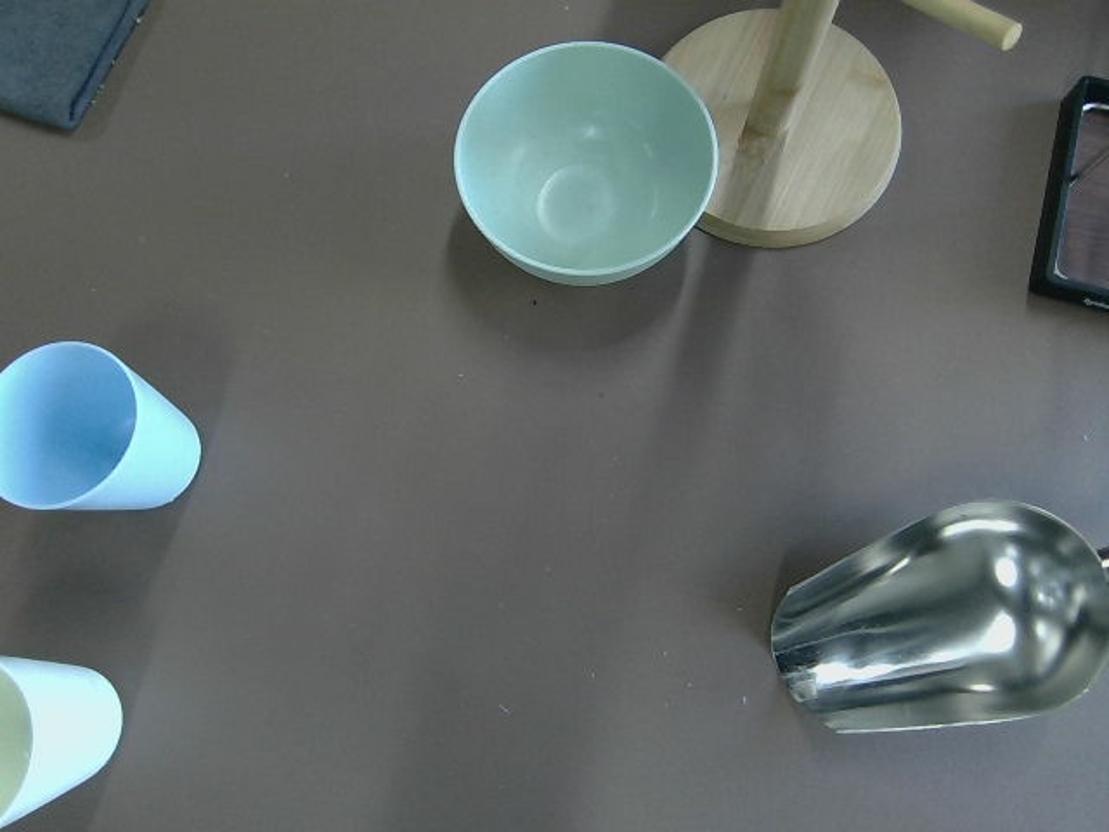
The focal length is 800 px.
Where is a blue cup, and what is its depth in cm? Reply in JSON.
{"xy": [90, 437], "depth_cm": 42.7}
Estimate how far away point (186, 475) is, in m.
0.424
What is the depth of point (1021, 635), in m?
0.371
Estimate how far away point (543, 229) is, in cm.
45.6
